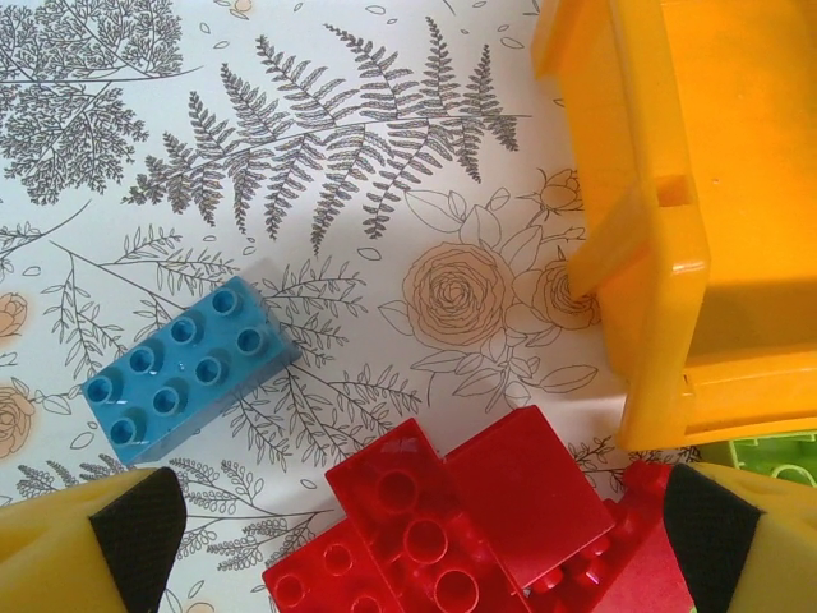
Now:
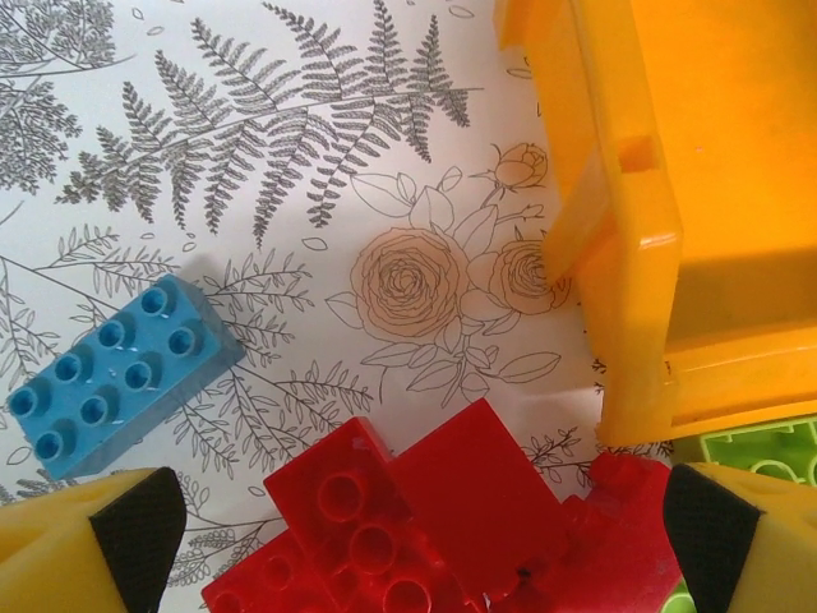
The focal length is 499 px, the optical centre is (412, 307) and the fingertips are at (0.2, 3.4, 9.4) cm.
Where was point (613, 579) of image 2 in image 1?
[650, 577]
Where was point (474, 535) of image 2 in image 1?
[524, 531]
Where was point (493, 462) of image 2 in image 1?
[543, 465]
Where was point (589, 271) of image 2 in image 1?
[612, 290]
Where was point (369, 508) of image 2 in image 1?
[421, 503]
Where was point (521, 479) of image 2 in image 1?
[568, 481]
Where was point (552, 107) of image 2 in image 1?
[584, 137]
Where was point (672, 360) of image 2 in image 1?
[689, 374]
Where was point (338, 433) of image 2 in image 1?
[396, 432]
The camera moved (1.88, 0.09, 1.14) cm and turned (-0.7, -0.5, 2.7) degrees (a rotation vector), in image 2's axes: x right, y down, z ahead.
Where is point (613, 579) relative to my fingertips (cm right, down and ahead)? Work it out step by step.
Same point in image 1: (650, 577)
Lens distortion: small
Corrected for the turn = (650, 577) rotated by (0.7, 0.5, -2.7) degrees = (666, 559)
Shift in x = 666 - 613 = 53 px
Pixels from centre = 666 - 412 = 254 px
Depth = (focal length × move right - pixels from centre × move ahead) / shift = (499 × 1.88 - 254 × 1.14) / 53 = (938.12 - 289.56) / 53 = 648.56 / 53 = 12.2 cm
Right of the camera = (x - centre x) × depth / focal length = (613 - 412) × 12.2 / 499 = 4.9 cm
Down from the camera = (y - centre y) × depth / focal length = (579 - 307) × 12.2 / 499 = 6.7 cm
From the fingertips = (right, down, depth) - fingertips = (4.9, 6.7, 12.2) - (0.2, 3.4, 9.4) = (4.7, 3.3, 2.8) cm
Would closing now pinch that exact spot? no
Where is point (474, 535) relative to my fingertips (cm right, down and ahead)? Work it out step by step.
Same point in image 1: (524, 531)
Lens distortion: small
Corrected for the turn = (524, 531) rotated by (0.7, 0.5, -2.7) degrees = (538, 519)
Shift in x = 538 - 474 = 64 px
Pixels from centre = 538 - 412 = 126 px
Depth = (focal length × move right - pixels from centre × move ahead) / shift = (499 × 1.88 - 126 × 1.14) / 64 = (938.12 - 143.64) / 64 = 794.48 / 64 = 12.4 cm
Right of the camera = (x - centre x) × depth / focal length = (474 - 412) × 12.4 / 499 = 1.5 cm
Down from the camera = (y - centre y) × depth / focal length = (535 - 307) × 12.4 / 499 = 5.7 cm
From the fingertips = (right, down, depth) - fingertips = (1.5, 5.7, 12.4) - (0.2, 3.4, 9.4) = (1.3, 2.3, 3.0) cm
Would closing now pinch that exact spot? no
